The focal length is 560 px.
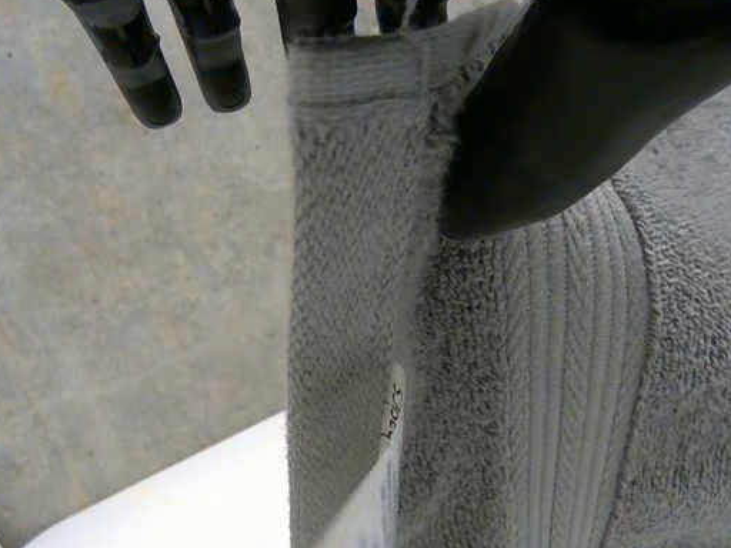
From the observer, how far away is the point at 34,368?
0.634 meters

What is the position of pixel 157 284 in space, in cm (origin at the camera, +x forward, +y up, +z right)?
(65.9, -1.2, -23.9)

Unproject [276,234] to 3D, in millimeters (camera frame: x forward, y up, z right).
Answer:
(693, 48, -108)

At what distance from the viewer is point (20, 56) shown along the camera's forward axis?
1.914ft

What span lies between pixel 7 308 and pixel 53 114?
0.699ft

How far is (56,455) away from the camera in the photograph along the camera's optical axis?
65.3cm

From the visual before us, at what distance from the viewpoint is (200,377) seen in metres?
0.689

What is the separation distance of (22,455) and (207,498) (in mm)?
229

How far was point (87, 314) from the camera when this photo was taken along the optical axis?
25.27 inches

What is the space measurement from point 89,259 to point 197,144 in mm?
175

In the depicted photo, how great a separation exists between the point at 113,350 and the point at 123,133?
0.245 meters

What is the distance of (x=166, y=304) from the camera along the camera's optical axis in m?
0.665

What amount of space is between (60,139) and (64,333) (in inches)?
8.34

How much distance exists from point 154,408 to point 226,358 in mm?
100

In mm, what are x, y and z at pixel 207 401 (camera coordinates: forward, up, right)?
(696, -157, -192)

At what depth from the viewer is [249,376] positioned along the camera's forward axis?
2.322 ft

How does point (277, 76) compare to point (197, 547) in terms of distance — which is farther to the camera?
point (277, 76)

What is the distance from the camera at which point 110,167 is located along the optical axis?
626 millimetres

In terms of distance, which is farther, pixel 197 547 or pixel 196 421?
pixel 196 421

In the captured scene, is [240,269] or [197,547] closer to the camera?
[197,547]

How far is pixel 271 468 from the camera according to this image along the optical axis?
597mm
